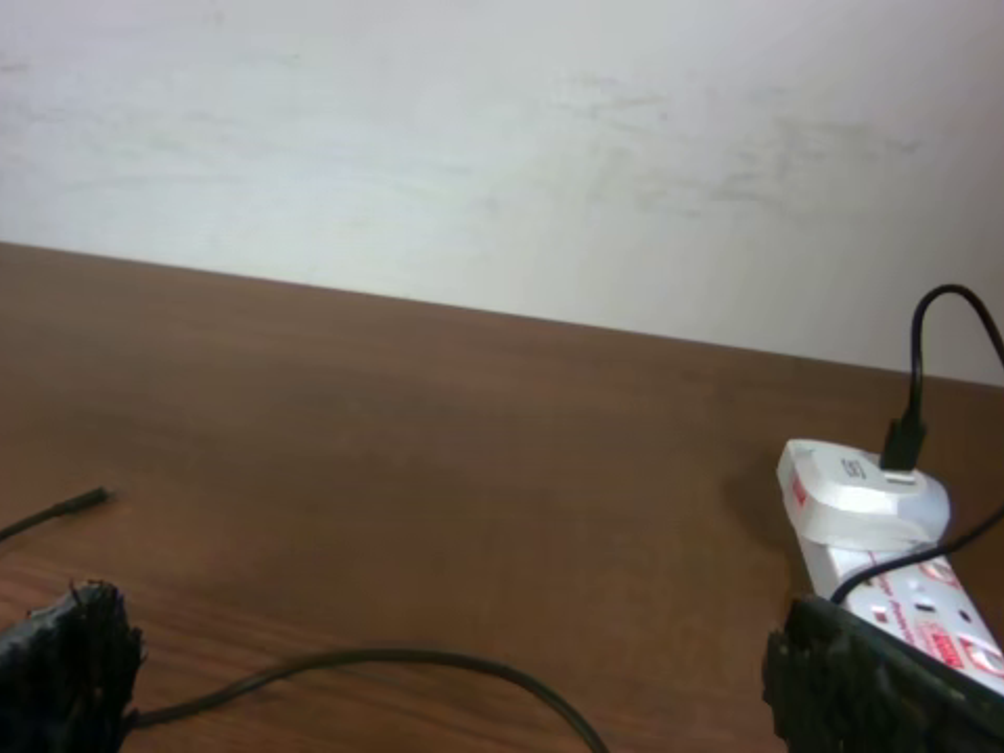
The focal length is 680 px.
Q: Suppose the white adapter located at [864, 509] and a cup placed at the exact middle of the image trade positions. Which way does the cup travel, right or left?
A: Right.
Q: Would the white adapter be on the left or right hand side of a person facing the camera head-on?
A: Left.
